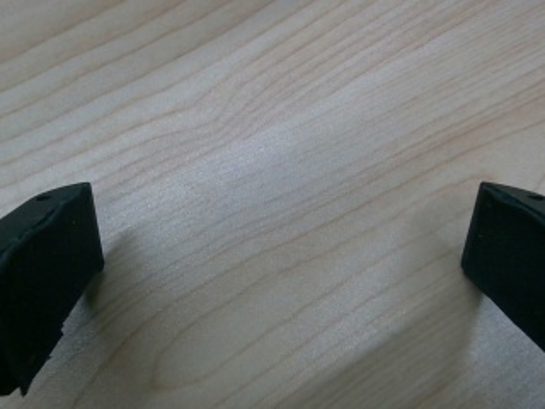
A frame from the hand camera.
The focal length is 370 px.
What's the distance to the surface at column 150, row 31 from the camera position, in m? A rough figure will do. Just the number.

0.12

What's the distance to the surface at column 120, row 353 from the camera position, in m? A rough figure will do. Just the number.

0.09

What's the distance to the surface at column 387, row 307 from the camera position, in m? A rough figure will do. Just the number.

0.09

